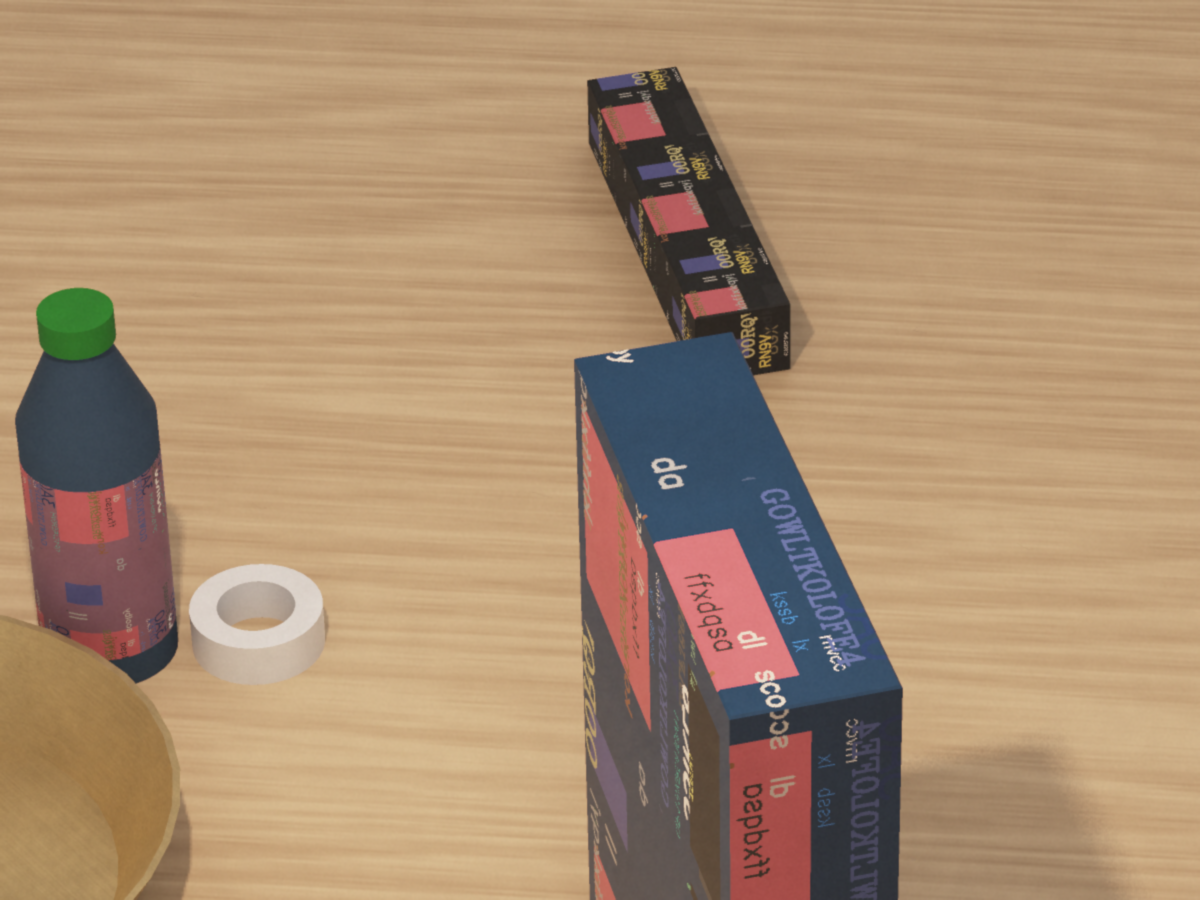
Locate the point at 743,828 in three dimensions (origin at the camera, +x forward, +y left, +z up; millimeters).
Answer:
(1526, -45, -118)

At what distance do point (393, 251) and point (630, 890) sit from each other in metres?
0.57

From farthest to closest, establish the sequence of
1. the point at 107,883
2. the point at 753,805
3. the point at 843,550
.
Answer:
the point at 843,550, the point at 107,883, the point at 753,805

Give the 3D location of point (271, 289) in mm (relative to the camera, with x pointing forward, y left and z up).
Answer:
(2191, 147, 72)

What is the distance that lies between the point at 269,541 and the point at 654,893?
42.5 centimetres

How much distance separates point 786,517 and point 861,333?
58.7 cm

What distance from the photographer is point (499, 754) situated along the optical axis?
1935 mm

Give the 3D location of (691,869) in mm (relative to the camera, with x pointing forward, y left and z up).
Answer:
(1597, -30, -137)

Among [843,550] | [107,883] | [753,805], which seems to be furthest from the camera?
[843,550]

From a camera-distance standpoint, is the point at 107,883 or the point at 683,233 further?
the point at 683,233

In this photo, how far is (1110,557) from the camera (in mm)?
2026

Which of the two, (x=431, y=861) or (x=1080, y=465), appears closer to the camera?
(x=431, y=861)

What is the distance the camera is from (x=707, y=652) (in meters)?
1.52

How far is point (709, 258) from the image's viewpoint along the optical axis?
84.24 inches

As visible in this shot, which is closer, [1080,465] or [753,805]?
[753,805]

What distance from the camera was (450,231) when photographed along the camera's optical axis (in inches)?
87.56

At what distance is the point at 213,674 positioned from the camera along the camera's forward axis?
1977 mm

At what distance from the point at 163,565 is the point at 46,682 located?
68 mm

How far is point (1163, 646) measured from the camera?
198.0 centimetres

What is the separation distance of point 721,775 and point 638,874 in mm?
176

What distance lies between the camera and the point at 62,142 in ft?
7.51

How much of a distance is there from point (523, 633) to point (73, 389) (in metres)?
0.22

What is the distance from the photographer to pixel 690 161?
2.20 m
